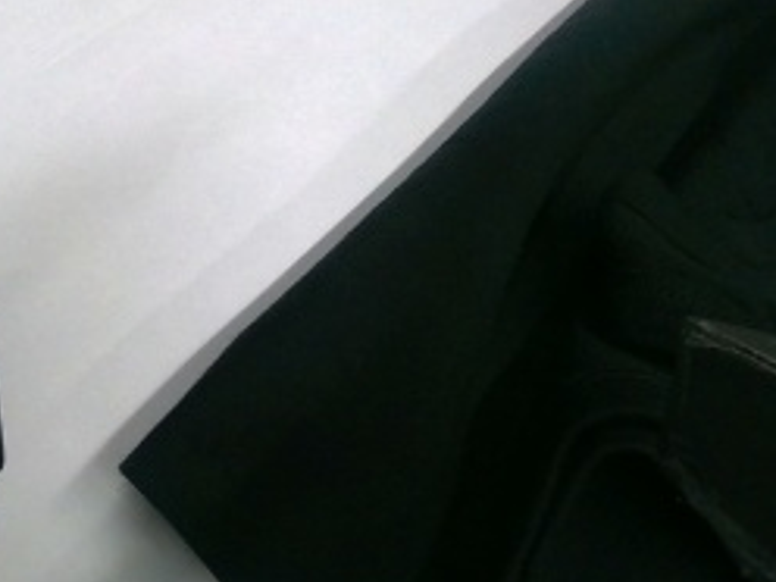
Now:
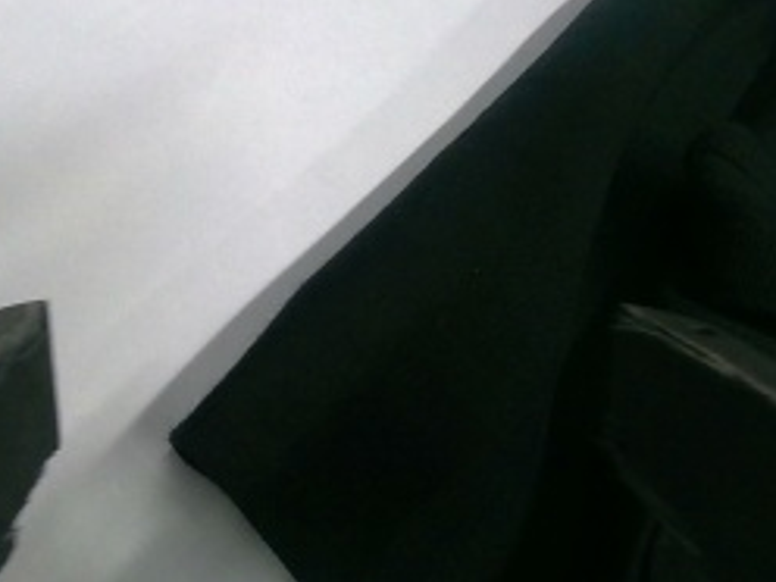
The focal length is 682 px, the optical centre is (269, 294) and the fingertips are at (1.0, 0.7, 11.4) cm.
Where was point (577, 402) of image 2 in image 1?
[489, 437]
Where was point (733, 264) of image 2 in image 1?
[630, 306]
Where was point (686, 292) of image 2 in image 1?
[591, 330]
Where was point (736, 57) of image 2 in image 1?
[673, 100]
